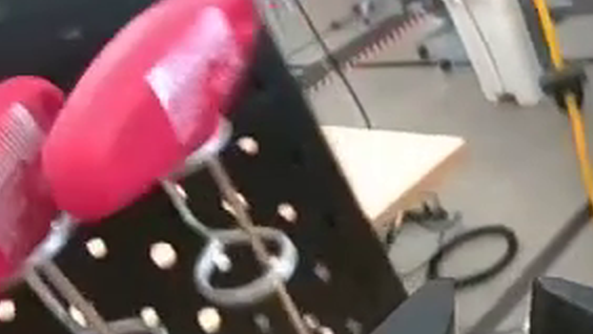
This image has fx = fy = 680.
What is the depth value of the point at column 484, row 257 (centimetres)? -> Close to 215.2 cm.
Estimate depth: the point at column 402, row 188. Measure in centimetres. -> Approximately 99.1 cm.
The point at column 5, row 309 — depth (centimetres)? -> About 18.8 cm from the camera.
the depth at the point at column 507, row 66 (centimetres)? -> I'd estimate 294.2 cm.
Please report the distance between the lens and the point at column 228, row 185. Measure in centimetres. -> It's about 20.5 cm away.
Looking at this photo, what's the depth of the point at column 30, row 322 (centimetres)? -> 18.9 cm.
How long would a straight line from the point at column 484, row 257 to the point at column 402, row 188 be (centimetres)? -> 127.5 cm
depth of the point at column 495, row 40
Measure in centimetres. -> Approximately 289.6 cm.
